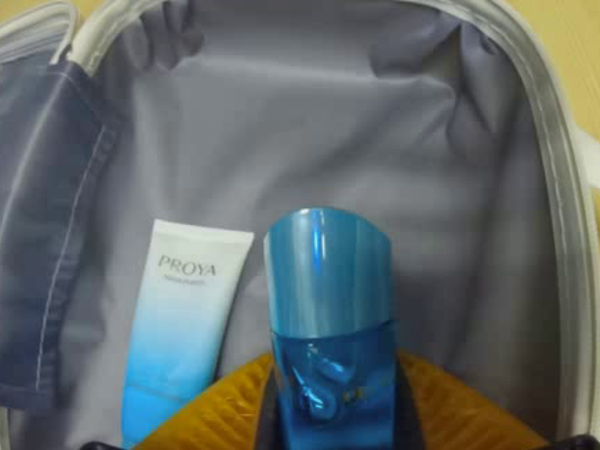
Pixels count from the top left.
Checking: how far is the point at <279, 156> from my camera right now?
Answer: 0.216 m
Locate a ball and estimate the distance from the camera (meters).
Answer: I can't tell, because I don't see any ball.
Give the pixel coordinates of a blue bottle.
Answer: <330, 347>
